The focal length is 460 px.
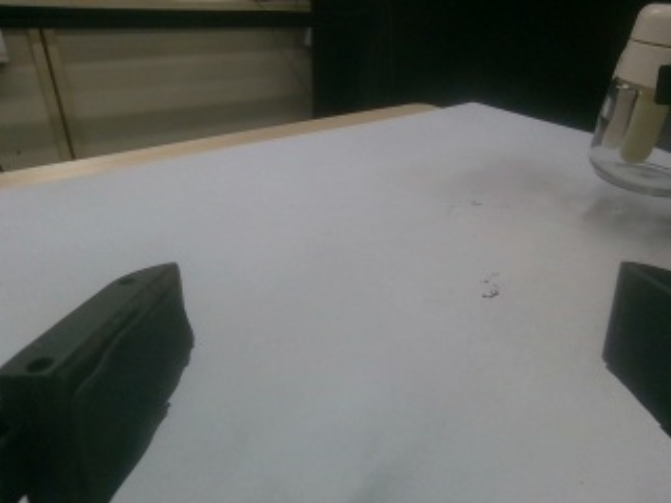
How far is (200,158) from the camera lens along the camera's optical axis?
42.0cm

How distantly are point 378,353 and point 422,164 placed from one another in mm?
267

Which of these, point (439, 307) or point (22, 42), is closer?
point (439, 307)

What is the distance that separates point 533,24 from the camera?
896 millimetres

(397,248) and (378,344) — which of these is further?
(397,248)

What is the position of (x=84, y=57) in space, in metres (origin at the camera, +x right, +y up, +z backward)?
(-0.707, 0.549, -1.303)

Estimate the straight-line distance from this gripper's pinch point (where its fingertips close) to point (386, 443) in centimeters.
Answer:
9.2

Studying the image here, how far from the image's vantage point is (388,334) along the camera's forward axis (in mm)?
230

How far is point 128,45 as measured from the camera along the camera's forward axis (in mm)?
1360

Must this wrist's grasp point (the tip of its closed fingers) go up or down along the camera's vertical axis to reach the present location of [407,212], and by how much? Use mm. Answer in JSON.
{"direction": "up", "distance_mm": 37}

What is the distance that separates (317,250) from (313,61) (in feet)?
5.274

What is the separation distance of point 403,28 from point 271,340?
4.254 feet

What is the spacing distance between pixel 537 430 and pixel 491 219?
0.643ft

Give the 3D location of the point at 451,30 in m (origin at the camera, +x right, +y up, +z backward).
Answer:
(0.291, 0.552, -1.122)

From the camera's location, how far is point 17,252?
27.6 cm

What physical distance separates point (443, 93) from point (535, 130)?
670 millimetres

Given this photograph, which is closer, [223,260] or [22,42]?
[223,260]

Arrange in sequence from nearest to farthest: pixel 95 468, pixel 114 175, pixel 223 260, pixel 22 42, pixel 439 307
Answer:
1. pixel 95 468
2. pixel 439 307
3. pixel 223 260
4. pixel 114 175
5. pixel 22 42

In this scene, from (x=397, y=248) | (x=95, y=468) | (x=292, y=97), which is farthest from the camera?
(x=292, y=97)

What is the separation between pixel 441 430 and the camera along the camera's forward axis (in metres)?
0.182

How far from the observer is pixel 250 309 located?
24.2 centimetres

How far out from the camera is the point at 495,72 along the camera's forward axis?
3.302 feet

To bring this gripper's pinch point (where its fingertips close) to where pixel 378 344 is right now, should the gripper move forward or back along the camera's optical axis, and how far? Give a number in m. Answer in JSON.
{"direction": "forward", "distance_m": 0.110}

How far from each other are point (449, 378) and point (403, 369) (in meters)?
0.021

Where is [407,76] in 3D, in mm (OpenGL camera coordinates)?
(212, 511, -1320)

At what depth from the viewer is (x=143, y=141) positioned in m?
1.521

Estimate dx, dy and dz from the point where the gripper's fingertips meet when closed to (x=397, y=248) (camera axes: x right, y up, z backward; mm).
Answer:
(28, 10, -191)
